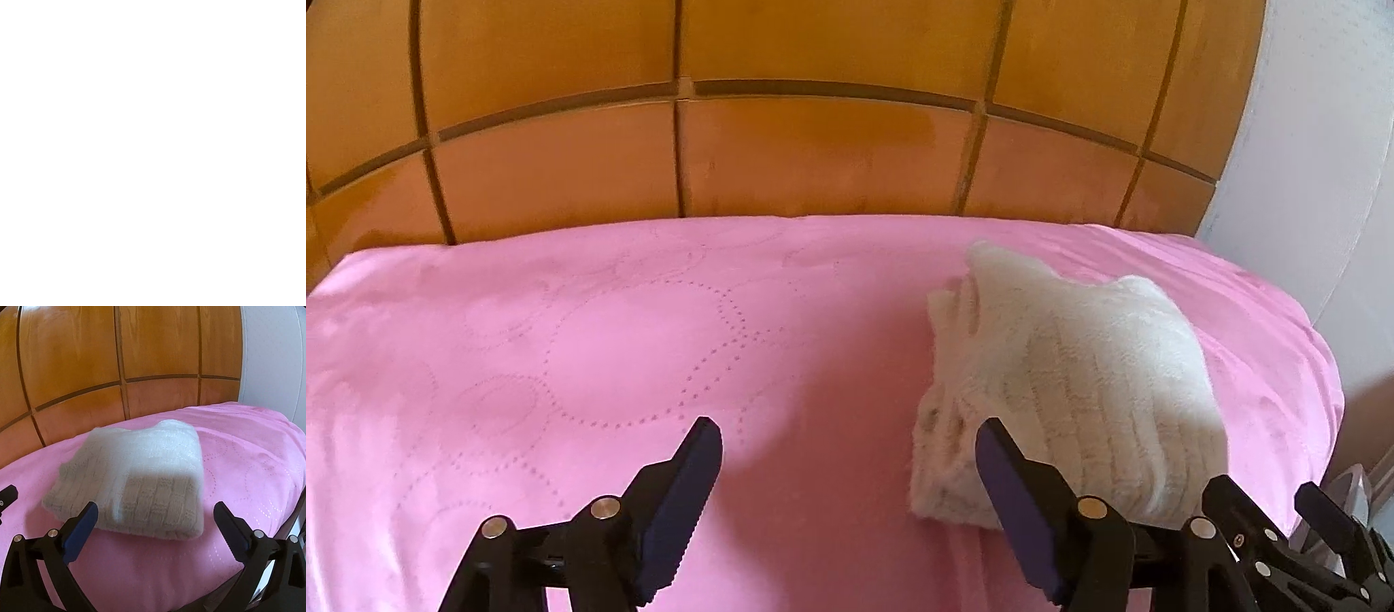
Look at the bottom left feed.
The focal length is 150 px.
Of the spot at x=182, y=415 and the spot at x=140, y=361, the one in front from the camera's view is the spot at x=140, y=361.
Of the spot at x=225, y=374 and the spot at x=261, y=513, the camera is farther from the spot at x=225, y=374.
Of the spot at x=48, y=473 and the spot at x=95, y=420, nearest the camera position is the spot at x=48, y=473.
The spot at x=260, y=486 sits 240 mm from the camera.
